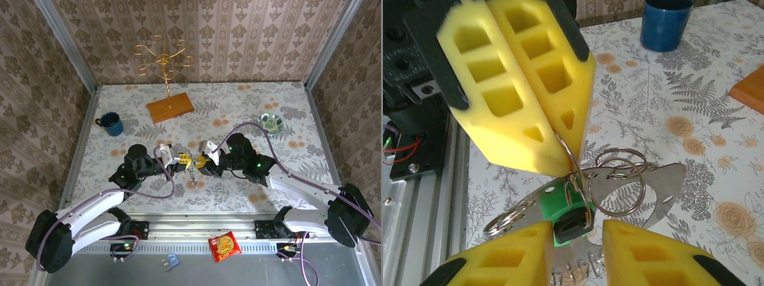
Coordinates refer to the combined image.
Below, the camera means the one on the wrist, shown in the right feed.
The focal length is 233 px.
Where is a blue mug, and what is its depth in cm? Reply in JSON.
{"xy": [665, 24], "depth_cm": 42.9}
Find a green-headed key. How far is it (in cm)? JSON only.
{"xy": [564, 216], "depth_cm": 9.5}
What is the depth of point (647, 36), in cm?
47.0
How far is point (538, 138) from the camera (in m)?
0.074
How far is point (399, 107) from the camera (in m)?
0.305
